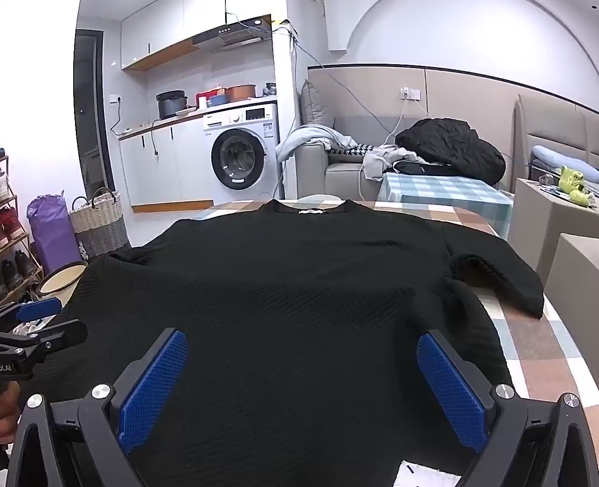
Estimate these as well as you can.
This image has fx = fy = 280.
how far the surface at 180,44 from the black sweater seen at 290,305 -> 3.36 m
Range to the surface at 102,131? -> 2.45 m
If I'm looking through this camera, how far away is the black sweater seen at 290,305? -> 0.29 m
